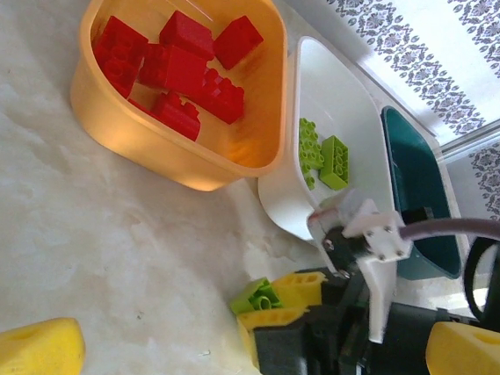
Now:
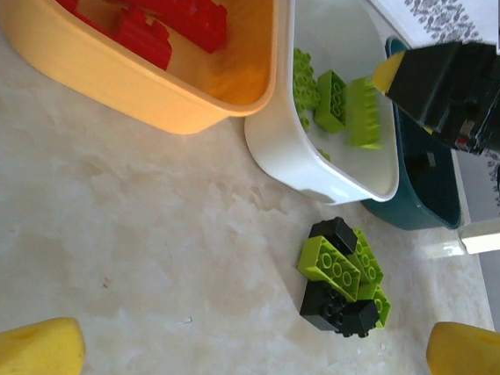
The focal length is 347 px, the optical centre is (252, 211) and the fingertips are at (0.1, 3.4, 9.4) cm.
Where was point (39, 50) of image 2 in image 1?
[99, 126]
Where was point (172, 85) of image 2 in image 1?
[198, 152]
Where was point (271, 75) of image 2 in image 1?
[280, 143]
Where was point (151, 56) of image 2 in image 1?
[183, 130]
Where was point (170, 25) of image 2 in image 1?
[199, 103]
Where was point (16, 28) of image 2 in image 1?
[85, 111]
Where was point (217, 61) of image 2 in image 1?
[235, 130]
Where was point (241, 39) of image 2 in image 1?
[255, 114]
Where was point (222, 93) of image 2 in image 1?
[239, 157]
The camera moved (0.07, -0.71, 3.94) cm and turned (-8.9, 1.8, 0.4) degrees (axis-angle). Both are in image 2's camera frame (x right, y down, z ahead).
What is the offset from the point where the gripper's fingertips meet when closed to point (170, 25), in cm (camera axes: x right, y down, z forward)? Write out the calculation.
In image 1: (199, 103)
Lens distortion: small, but the parallax is too slight for a reliable depth
Depth by eye ≈ 25.9 cm
Right of the camera ≈ -6.2 cm
Down from the camera ≈ -14.1 cm
From the fingertips = (right, down, depth) - fingertips = (-6.2, -14.1, 25.9) - (0.1, 3.4, 9.4) = (-6.3, -17.5, 16.5) cm
Would the fingertips close on that exact spot? no
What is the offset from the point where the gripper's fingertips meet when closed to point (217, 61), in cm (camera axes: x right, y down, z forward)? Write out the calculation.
In image 1: (235, 130)
Lens distortion: small
Without the rotation = (235, 130) rotated by (8.9, -1.8, -0.4) degrees = (222, 70)
Shift in y = 70 - 61 = 9 px, too small to triangulate
Depth by eye ≈ 28.5 cm
Right of the camera ≈ -2.9 cm
Down from the camera ≈ -12.5 cm
From the fingertips = (right, down, depth) - fingertips = (-2.9, -12.5, 28.5) - (0.1, 3.4, 9.4) = (-3.0, -15.9, 19.1) cm
Would the fingertips close on that exact spot? no
